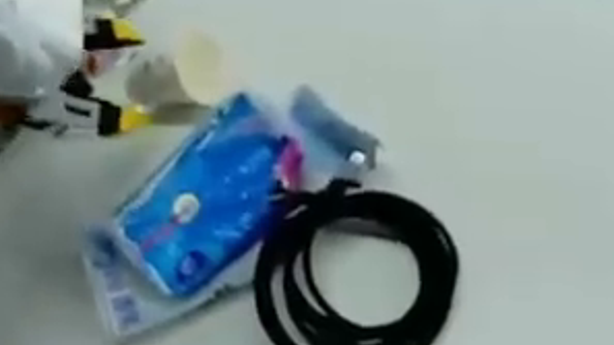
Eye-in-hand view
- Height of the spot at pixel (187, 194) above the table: 29 millimetres
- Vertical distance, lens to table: 216 millimetres
